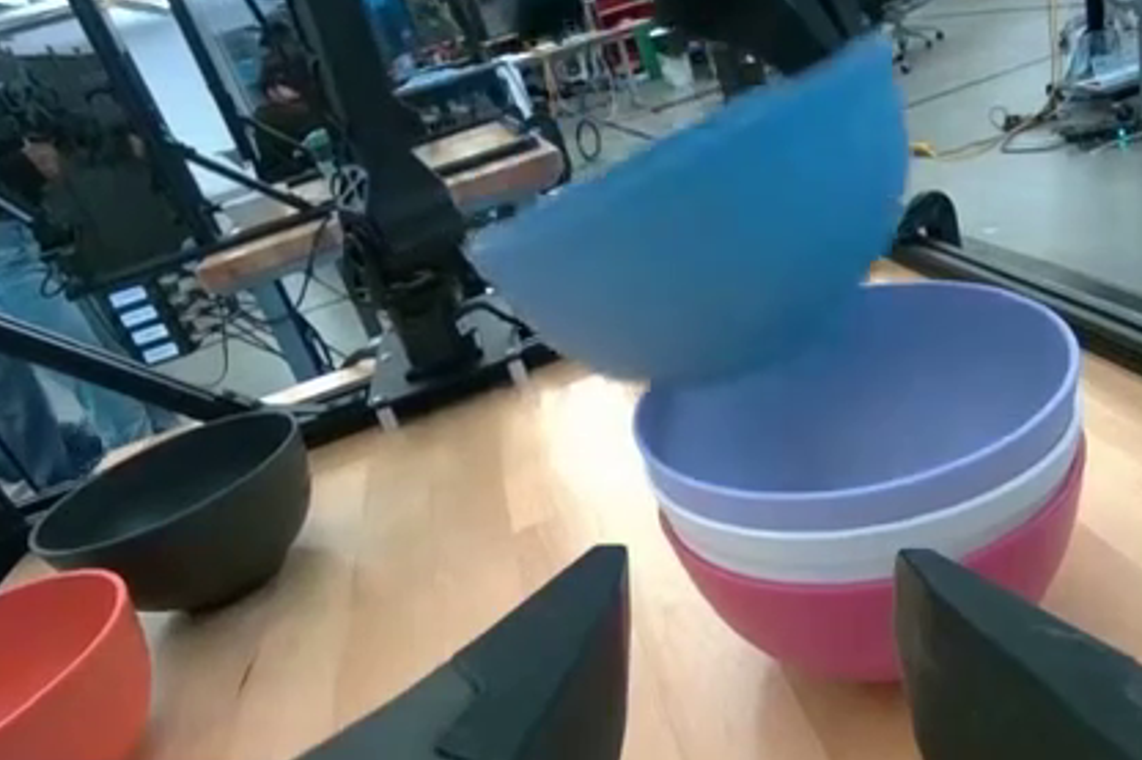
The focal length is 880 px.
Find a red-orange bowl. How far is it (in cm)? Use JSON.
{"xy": [39, 640], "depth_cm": 43.0}
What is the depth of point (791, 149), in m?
0.232
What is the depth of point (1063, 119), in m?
3.896
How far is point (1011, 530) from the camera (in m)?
0.257
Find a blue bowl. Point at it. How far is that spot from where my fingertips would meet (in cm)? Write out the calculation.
Where the fingertips would meet: pixel (776, 592), depth ≈ 10.9 cm
Blue bowl: pixel (684, 264), depth ≈ 24.1 cm
Ahead = object depth - fingertip depth = 24.1 - 10.9 = 13.2 cm
Right of the fingertips ≈ -1.2 cm
Down from the fingertips ≈ -6.7 cm
Straight-line distance = √(ahead² + right² + down²) = √(13.2² + (-1.2)² + (-6.7)²) = 14.9 cm
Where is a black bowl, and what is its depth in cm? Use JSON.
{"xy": [185, 519], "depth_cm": 45.4}
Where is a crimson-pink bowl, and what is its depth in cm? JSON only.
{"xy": [819, 626], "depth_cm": 26.1}
